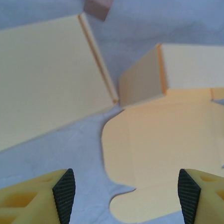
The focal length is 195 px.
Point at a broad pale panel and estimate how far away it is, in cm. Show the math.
Location: (28, 81)
Opposite edges: (5, 29), (44, 132)
Size in the image = sqrt((44 - 5)^2 + (132 - 29)^2) = 110 px
True size: about 10.2 cm
Depth = focal length * true size / size in the image = 195 * 10.2 / 110 = 18.1 cm
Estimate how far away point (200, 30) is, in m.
0.311
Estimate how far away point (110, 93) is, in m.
0.203
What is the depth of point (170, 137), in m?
0.266
